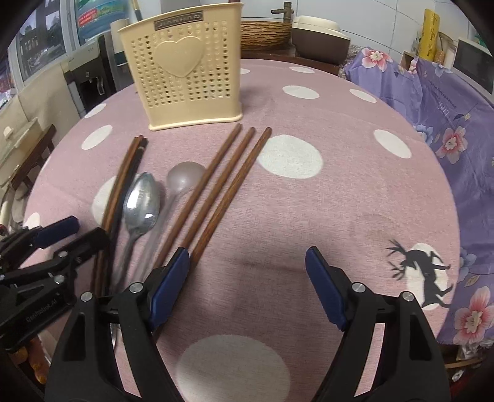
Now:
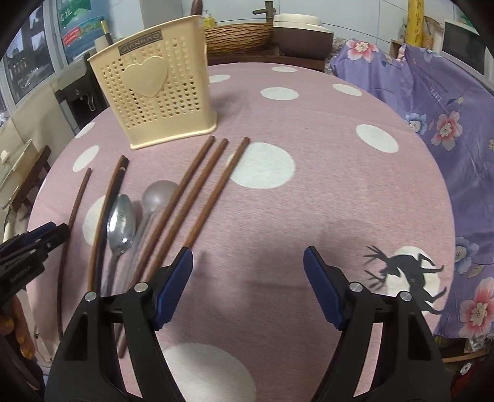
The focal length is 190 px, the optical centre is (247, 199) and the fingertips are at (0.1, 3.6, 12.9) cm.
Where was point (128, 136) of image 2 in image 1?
[149, 116]
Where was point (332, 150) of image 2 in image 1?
[354, 149]
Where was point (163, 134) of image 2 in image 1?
[187, 117]
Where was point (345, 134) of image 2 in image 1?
[365, 137]
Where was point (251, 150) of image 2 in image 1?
[280, 141]
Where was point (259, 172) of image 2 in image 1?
[290, 163]
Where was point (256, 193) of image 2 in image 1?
[289, 182]
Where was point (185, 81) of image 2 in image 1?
[219, 66]
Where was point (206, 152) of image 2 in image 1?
[234, 139]
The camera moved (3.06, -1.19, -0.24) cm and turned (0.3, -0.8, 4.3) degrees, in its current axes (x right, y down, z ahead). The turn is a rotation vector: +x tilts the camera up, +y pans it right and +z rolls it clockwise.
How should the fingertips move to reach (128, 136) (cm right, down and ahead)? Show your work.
Match in image 1: (149, 116)
Lens distortion: too large to triangulate
Depth by eye ≈ 22.1 cm
Right of the camera ≈ -16.8 cm
Down from the camera ≈ -8.9 cm
From the fingertips = (right, down, depth) - fingertips = (-16.8, -8.9, 22.1) - (0.1, 3.6, 12.9) = (-16.9, -12.5, 9.2) cm
Between the fingers? no
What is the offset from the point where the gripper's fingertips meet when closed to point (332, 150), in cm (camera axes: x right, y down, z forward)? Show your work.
Match in image 1: (354, 149)
Lens distortion: too large to triangulate
Depth by eye ≈ 20.4 cm
Right of the camera ≈ 10.0 cm
Down from the camera ≈ -5.8 cm
From the fingertips = (right, down, depth) - fingertips = (10.0, -5.8, 20.4) - (0.1, 3.6, 12.9) = (9.9, -9.4, 7.5) cm
Between the fingers? no
